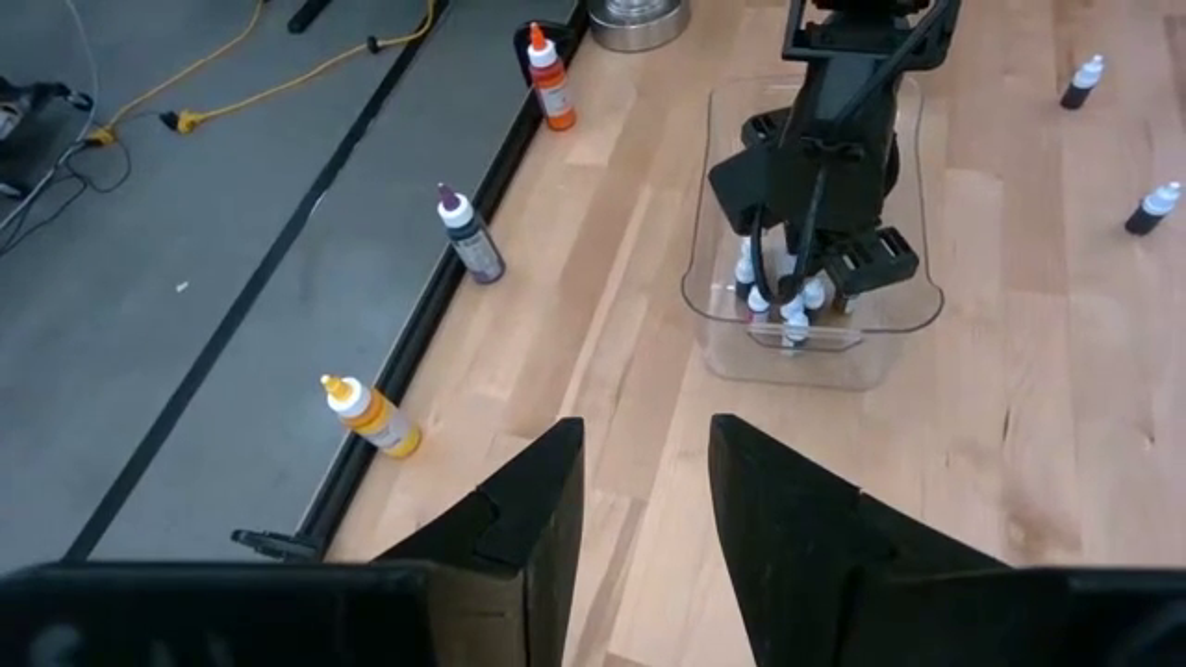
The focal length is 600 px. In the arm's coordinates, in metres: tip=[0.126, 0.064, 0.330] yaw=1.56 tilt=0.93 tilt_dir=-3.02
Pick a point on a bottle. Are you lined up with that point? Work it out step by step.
Bottle: pixel (373, 417)
Going straight down, the gripper lands at: (706, 647)
Error right in the image ≈ -0.234 m
Error up in the image ≈ 0.153 m
Image right, in the arm's axes = (cos(yaw), sin(yaw)) = (cos(1.56), sin(1.56)) = (0.011, 1.000)
Image up, in the arm's axes = (-sin(yaw), cos(yaw)) = (-1.000, 0.011)
Move = error right × image right + error up × image up = -0.234 × (0.011, 1.000) + 0.153 × (-1.000, 0.011) = (-0.156, -0.232) m
Goal = tip + move = (0.126, 0.064) + (-0.156, -0.232) = (-0.030, -0.168) m
Distance to move = √((-0.156)² + (-0.232)²) = 0.280 m
Lined up (within 0.02 m)? 0.280 ≥ 0.02, so no
